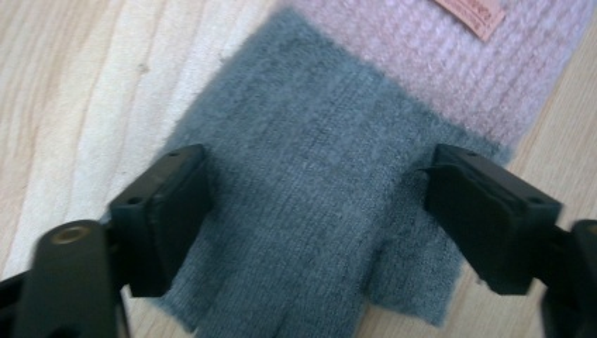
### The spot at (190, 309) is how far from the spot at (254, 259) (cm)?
~2.4 centimetres

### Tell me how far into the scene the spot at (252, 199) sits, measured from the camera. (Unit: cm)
Approximately 9.1 centimetres.

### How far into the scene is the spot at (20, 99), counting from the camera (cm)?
About 11.5 centimetres.

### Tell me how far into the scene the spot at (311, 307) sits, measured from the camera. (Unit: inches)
It's roughly 3.5 inches from the lens.

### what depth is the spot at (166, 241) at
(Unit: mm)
62 millimetres.

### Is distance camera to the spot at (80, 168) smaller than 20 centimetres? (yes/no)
Yes.

